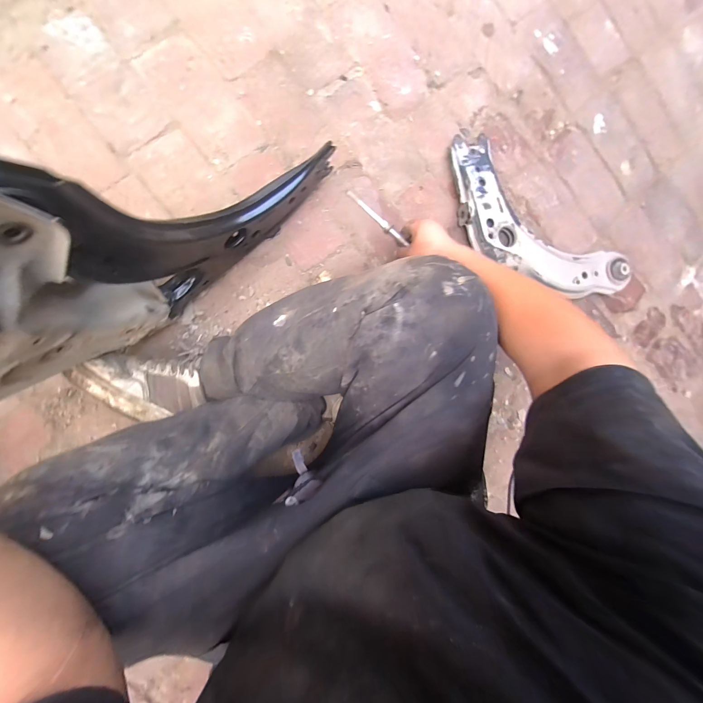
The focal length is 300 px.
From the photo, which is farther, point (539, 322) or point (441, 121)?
point (441, 121)

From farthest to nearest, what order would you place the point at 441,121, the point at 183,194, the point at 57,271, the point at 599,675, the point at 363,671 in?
the point at 441,121 > the point at 183,194 > the point at 57,271 > the point at 363,671 > the point at 599,675

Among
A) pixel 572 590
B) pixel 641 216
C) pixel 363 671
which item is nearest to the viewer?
pixel 572 590

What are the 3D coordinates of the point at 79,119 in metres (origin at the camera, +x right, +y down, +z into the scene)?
(-0.458, -0.391, 0.504)

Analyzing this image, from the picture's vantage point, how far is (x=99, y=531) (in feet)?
0.949

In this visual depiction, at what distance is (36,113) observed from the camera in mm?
493

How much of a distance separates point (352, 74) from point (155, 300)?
0.561 meters

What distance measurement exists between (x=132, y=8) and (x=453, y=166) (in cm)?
62.1

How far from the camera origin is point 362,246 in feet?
1.948

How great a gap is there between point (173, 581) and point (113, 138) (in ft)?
2.208

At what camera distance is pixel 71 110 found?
1.646 feet

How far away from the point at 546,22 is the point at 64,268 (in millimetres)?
974

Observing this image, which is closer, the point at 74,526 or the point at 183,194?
the point at 74,526

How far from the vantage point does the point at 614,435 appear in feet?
0.722

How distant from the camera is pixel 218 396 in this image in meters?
0.470

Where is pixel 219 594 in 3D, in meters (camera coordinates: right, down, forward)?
(-0.149, 0.273, 0.338)

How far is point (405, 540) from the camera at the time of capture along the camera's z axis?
0.825ft

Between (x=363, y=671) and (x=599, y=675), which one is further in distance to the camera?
(x=363, y=671)

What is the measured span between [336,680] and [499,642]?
0.373 ft

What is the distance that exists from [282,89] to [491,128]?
0.427 meters

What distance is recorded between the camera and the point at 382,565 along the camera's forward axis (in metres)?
0.243

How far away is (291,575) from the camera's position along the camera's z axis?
305 mm

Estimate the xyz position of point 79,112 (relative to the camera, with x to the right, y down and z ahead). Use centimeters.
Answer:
(-45.9, -40.3, 50.5)
